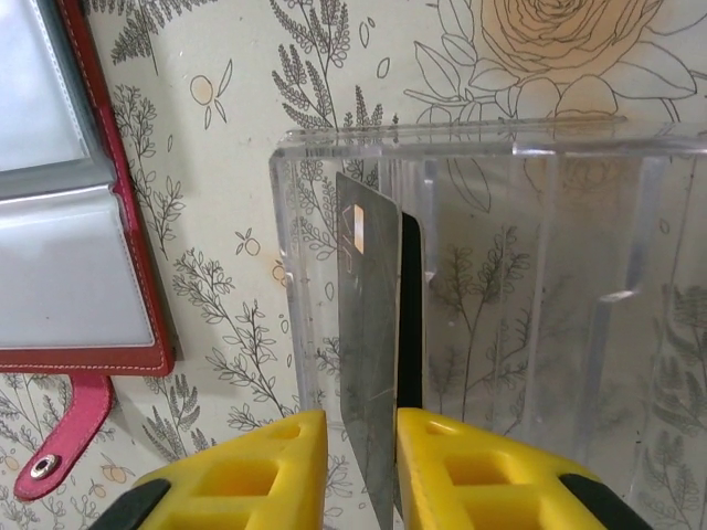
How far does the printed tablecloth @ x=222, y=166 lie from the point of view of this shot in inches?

5.6 in.

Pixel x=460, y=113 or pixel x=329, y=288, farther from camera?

Pixel x=329, y=288.

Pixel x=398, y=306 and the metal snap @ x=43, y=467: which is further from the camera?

The metal snap @ x=43, y=467.

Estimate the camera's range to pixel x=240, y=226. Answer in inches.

5.8 in.

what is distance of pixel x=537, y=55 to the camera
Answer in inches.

4.3 in.

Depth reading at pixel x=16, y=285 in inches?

6.8 in.

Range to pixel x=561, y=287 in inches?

5.0 in.

